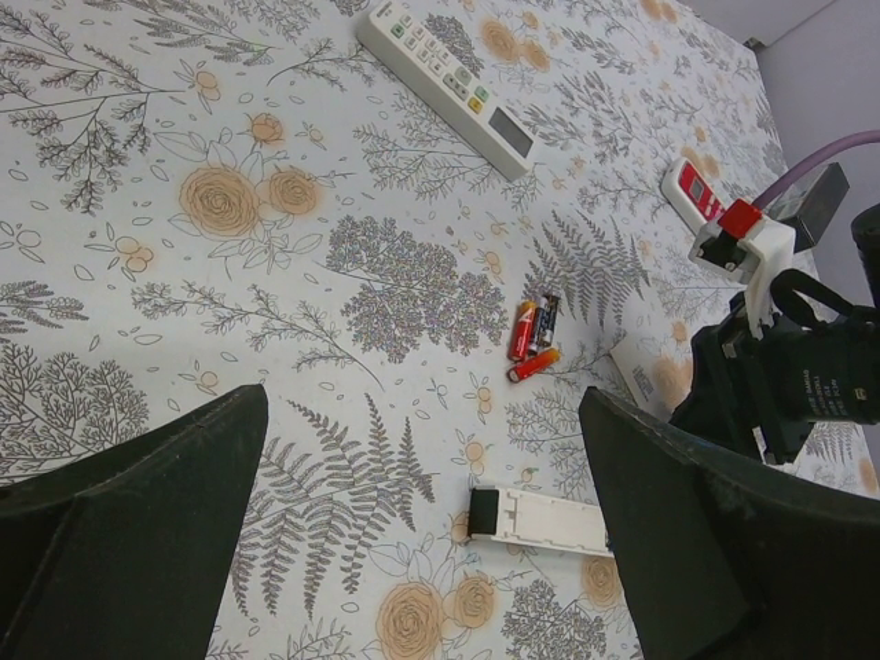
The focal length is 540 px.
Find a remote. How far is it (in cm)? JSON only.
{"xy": [392, 35], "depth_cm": 34.7}
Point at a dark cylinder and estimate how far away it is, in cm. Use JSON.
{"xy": [866, 226], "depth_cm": 25.6}
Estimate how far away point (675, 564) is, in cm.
9.3
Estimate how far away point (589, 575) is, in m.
0.347
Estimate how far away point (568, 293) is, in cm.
40.5
